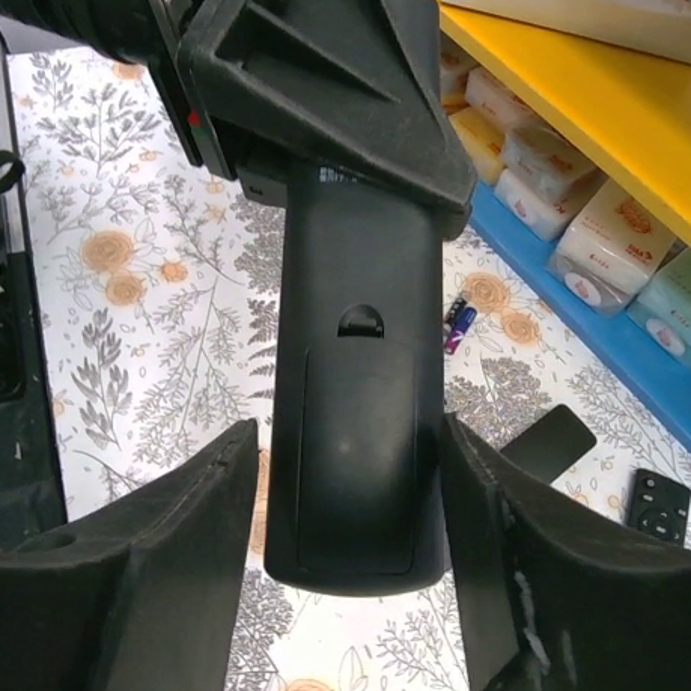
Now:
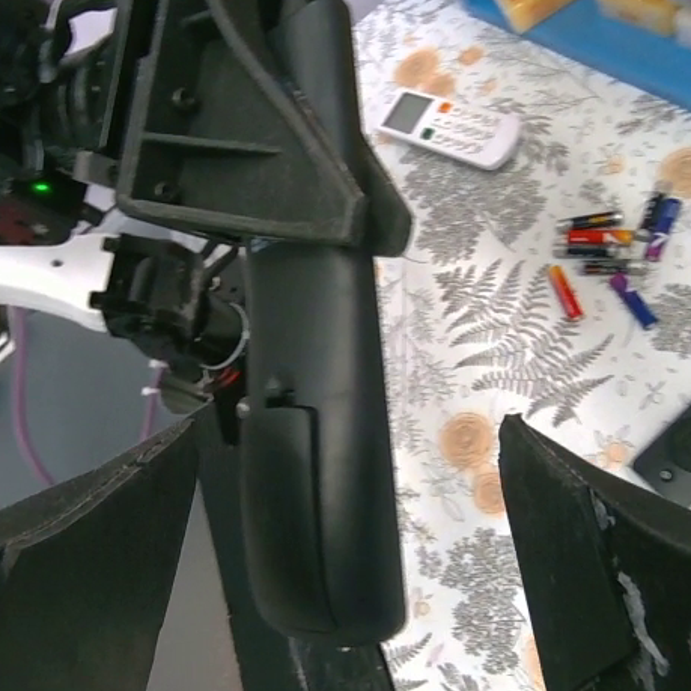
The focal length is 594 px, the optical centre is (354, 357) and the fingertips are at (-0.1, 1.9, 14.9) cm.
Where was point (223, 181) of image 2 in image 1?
[316, 96]
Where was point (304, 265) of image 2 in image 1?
[390, 214]
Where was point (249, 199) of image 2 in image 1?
[353, 128]
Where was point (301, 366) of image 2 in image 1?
[387, 307]
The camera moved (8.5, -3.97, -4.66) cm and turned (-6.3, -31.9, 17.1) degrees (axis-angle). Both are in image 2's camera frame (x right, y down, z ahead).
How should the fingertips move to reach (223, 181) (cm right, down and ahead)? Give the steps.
Match in image 1: (316, 96)
Lens distortion: small
With the camera's turn undone = (316, 96) rotated by (6.3, 31.9, -17.1) degrees = (570, -43)
Disparity in x = 570 - 223 = 347 px
Pixels from centre = 570 - 354 = 216 px
Depth = (focal length * move right - pixels from centre * move ahead) / disparity = (594 * 8.5 - 216 * (-4.66)) / 347 = (5049 - (-1006.56)) / 347 = 6055.56 / 347 = 17.5 cm
Right of the camera = (x - centre x) * depth / focal length = (223 - 354) * 17.5 / 594 = -3.9 cm
Down from the camera = (y - centre y) * depth / focal length = (181 - 357) * 17.5 / 594 = -5.2 cm
Offset = (right, down, depth) - fingertips = (-3.9, -5.2, 17.5) - (-0.1, 1.9, 14.9) = (-3.8, -7.1, 2.6) cm
Between the fingers? no
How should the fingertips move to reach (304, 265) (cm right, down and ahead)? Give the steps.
Match in image 1: (390, 214)
Lens distortion: small
With the camera's turn undone = (390, 214) rotated by (6.3, 31.9, -17.1) degrees = (706, 43)
Disparity in x = 706 - 304 = 402 px
Pixels from centre = 706 - 354 = 352 px
Depth = (focal length * move right - pixels from centre * move ahead) / disparity = (594 * 8.5 - 352 * (-4.66)) / 402 = (5049 - (-1640.32)) / 402 = 6689.32 / 402 = 16.6 cm
Right of the camera = (x - centre x) * depth / focal length = (304 - 354) * 16.6 / 594 = -1.4 cm
Down from the camera = (y - centre y) * depth / focal length = (265 - 357) * 16.6 / 594 = -2.6 cm
Offset = (right, down, depth) - fingertips = (-1.4, -2.6, 16.6) - (-0.1, 1.9, 14.9) = (-1.3, -4.5, 1.7) cm
Between the fingers? no
